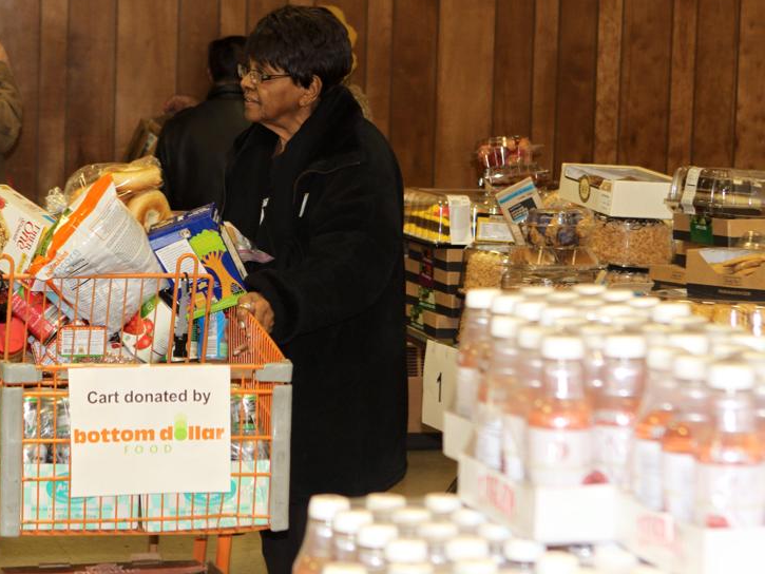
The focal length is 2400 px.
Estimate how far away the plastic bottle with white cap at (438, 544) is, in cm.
301.8
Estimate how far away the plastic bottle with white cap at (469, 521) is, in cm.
310.2
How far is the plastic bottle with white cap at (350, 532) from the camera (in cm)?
305.4
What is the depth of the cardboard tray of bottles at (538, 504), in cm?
299.8
